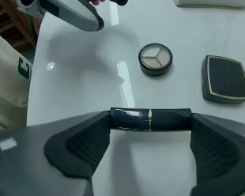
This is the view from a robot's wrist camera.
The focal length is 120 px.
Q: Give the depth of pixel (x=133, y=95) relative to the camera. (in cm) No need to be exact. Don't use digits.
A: sixteen centimetres
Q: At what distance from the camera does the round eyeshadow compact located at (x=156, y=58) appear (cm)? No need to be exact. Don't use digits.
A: fifteen centimetres
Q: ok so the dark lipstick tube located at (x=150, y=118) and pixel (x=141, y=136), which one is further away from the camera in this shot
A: pixel (x=141, y=136)
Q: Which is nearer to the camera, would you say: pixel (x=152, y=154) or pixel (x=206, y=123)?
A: pixel (x=206, y=123)
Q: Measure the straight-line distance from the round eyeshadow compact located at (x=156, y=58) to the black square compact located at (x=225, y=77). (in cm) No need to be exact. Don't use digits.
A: ten centimetres
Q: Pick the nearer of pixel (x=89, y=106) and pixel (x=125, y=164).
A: pixel (x=125, y=164)
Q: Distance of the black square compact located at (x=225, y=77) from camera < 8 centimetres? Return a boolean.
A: false
